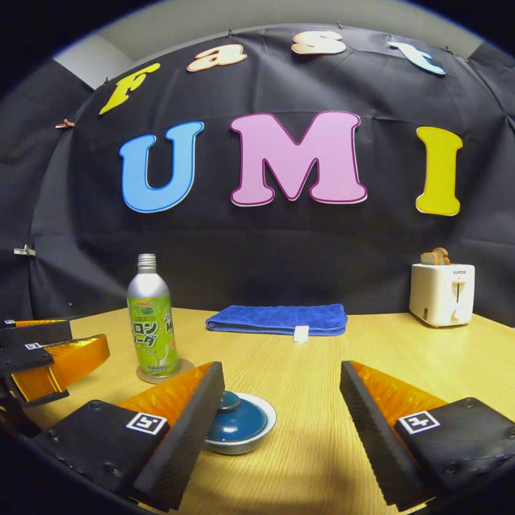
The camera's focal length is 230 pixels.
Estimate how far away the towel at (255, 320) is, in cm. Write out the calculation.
Physical size ≈ 36.6 cm
Edge pixels: (206, 320), (346, 320)
Size in pixels = 346 − 206 = 140 px
Depth = focal length × physical size ÷ size in pixels = 230 × 36.6 ÷ 140 = 60.1 cm
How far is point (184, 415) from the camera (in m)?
0.08
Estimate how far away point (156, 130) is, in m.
0.66
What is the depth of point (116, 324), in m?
0.54
